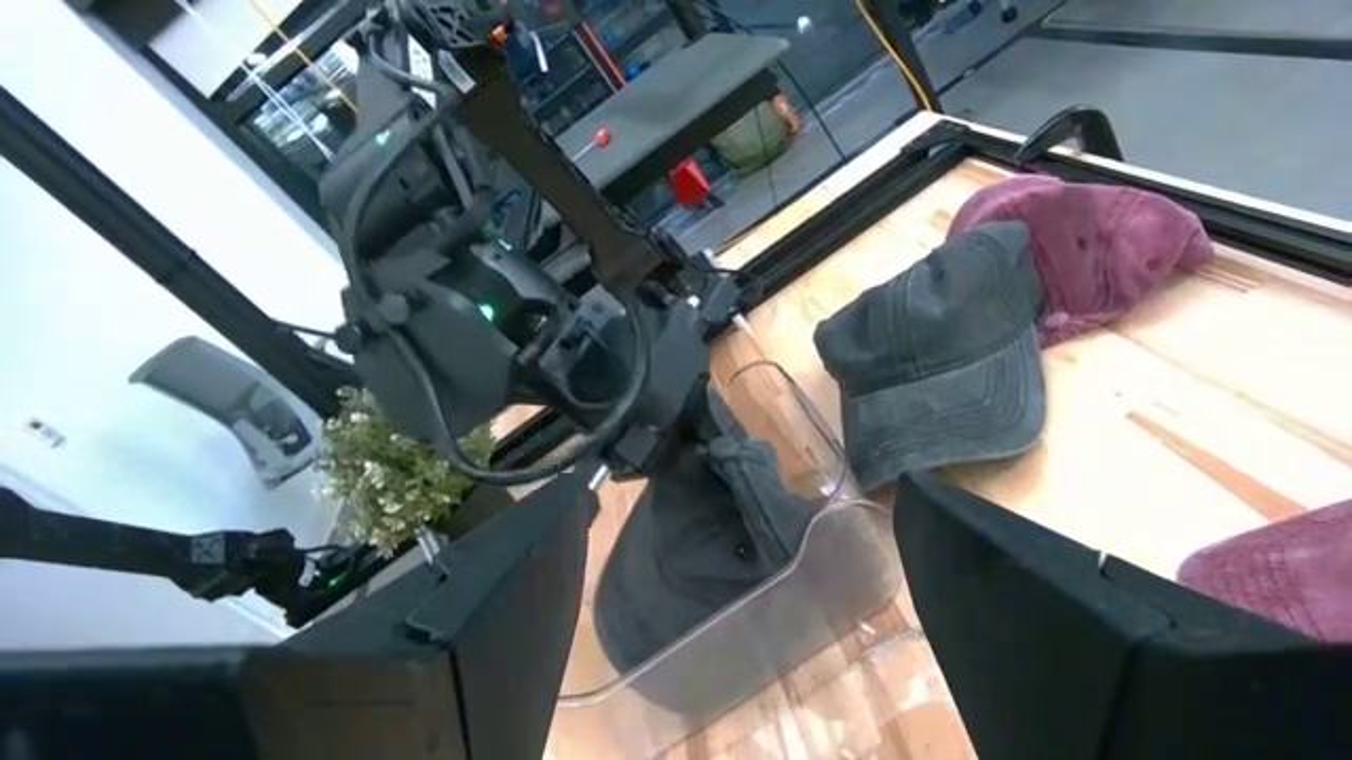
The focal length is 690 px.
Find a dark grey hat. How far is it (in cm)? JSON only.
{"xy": [926, 347], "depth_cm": 47.3}
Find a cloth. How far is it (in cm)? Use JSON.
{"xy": [715, 526], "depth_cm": 40.2}
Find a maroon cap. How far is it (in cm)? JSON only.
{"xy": [1274, 571], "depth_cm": 28.7}
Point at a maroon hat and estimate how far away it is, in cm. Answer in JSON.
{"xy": [1120, 235], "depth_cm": 45.9}
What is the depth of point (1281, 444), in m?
0.352
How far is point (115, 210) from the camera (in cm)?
62.6
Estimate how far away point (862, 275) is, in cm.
70.7
